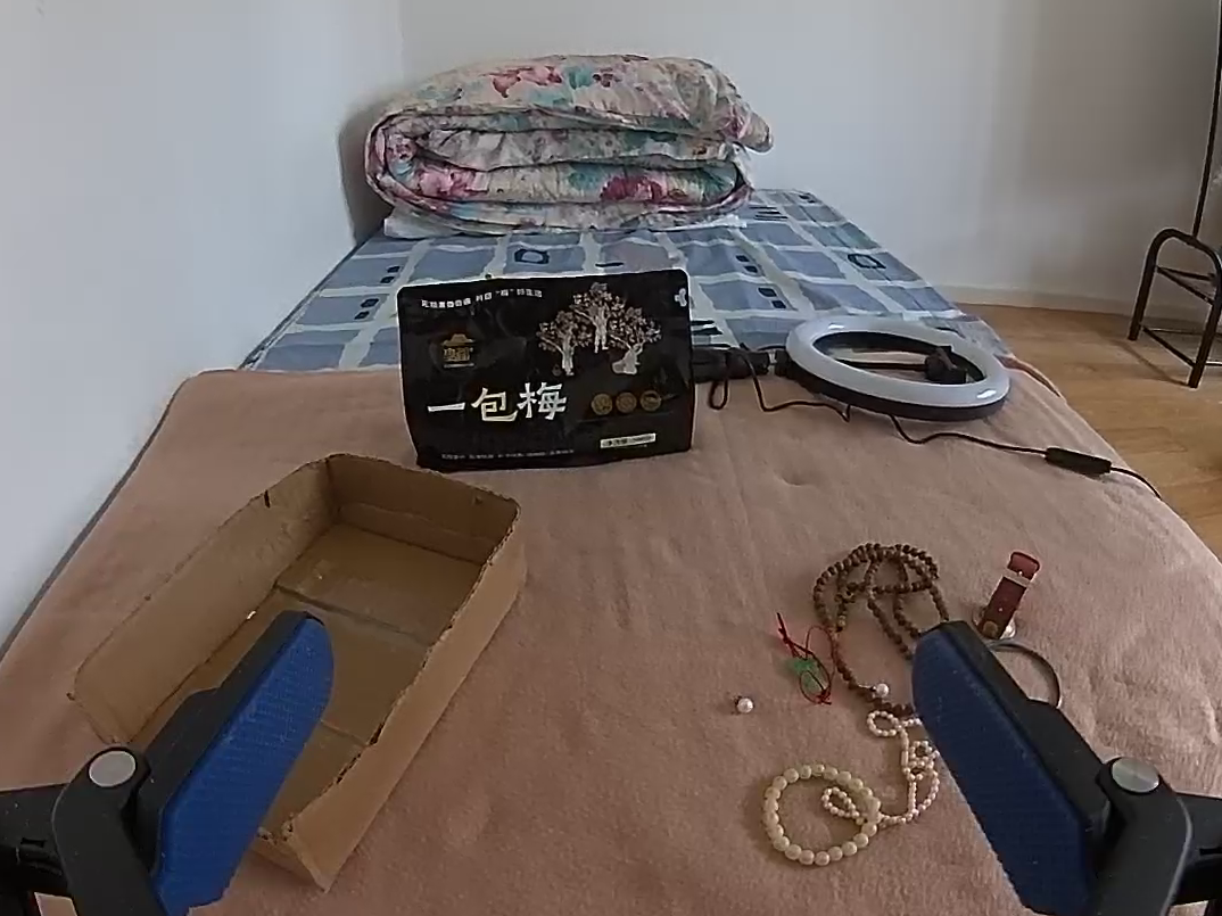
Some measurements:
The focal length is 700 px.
- Should the cardboard box @ (399, 559) be moved right or left so that it lands in the horizontal middle of the photo?
- Right.
- In the image, to move the cardboard box @ (399, 559) to the black snack bag @ (533, 369), is the direction down or up?
- Up.
- Based on the image, is the black snack bag @ (533, 369) less than 20 cm across? (yes/no)
- Yes.
